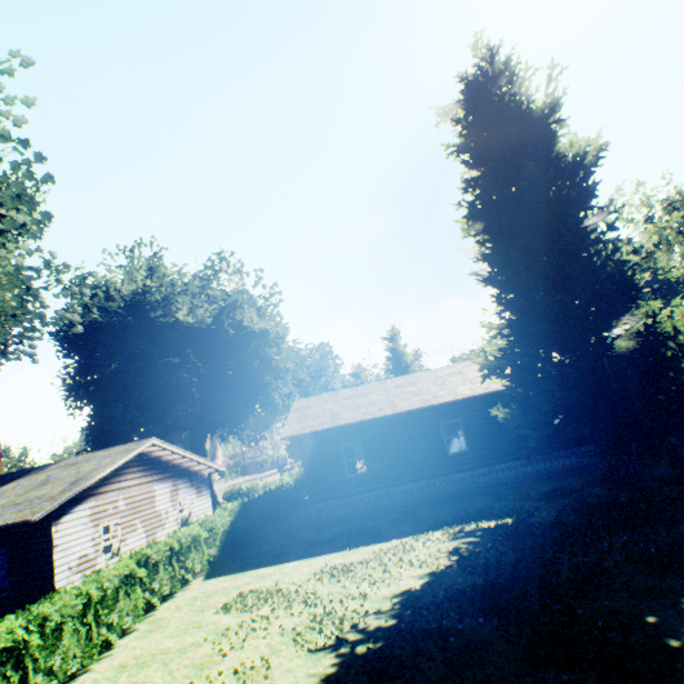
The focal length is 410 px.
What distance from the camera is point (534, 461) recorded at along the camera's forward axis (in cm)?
1997

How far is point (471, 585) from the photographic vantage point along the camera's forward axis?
9.78m

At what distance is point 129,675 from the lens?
9055 mm

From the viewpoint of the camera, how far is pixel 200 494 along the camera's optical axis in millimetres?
23362

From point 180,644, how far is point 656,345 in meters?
17.2

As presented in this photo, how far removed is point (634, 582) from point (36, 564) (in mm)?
18071

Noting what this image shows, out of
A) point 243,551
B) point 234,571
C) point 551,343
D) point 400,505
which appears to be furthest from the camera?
point 400,505

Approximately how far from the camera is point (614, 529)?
1149cm

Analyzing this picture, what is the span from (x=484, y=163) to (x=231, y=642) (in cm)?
2116

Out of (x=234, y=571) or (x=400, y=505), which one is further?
(x=400, y=505)

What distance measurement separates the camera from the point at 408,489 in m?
20.1

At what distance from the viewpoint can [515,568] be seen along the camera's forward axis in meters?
10.3

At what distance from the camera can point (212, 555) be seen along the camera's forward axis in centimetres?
1769

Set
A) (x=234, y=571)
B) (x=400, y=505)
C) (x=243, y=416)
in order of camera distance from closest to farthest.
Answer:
(x=234, y=571), (x=400, y=505), (x=243, y=416)

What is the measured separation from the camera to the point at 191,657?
366 inches

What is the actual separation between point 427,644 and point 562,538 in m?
5.82

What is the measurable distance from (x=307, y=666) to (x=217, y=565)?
1059 cm

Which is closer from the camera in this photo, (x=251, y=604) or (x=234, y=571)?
(x=251, y=604)

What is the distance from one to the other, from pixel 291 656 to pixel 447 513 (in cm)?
1060

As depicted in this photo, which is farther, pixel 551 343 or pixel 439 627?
pixel 551 343

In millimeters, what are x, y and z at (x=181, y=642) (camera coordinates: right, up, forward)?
(-3985, -7435, 10242)

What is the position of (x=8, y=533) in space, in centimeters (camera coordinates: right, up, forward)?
(-1231, -708, 1509)

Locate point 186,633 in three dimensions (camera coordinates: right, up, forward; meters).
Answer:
(-4.04, -7.56, 10.73)
